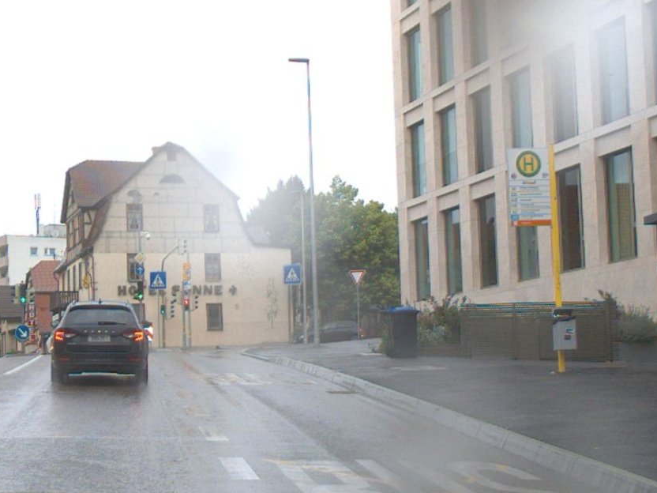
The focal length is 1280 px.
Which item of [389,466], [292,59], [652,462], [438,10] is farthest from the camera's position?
[438,10]

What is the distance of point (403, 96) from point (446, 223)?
6.13 metres

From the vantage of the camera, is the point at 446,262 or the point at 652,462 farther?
the point at 446,262

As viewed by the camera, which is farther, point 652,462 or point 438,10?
point 438,10

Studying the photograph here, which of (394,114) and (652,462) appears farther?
(394,114)

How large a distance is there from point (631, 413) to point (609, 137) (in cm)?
2656

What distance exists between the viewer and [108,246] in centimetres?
7886

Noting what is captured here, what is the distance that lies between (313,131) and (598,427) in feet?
131

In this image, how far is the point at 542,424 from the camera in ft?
46.2

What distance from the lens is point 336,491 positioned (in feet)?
33.3

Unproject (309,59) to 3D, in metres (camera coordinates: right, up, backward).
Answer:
(-0.75, 6.61, -47.70)

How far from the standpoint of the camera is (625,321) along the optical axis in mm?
32264

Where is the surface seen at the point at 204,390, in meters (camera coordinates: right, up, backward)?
(-5.37, -5.97, -55.08)

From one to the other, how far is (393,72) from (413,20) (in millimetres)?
2393

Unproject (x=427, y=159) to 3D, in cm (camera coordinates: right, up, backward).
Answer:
(387, 326, -5168)

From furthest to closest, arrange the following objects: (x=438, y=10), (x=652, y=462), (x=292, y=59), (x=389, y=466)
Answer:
(x=438, y=10)
(x=292, y=59)
(x=389, y=466)
(x=652, y=462)

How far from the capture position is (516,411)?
15.6m

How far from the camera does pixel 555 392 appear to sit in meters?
17.9

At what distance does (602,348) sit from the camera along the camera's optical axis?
101 ft

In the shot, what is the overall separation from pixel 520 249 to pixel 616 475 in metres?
35.0

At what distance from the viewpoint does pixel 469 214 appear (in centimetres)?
4827

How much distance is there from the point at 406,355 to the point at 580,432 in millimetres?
14271

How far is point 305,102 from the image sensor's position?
173 ft
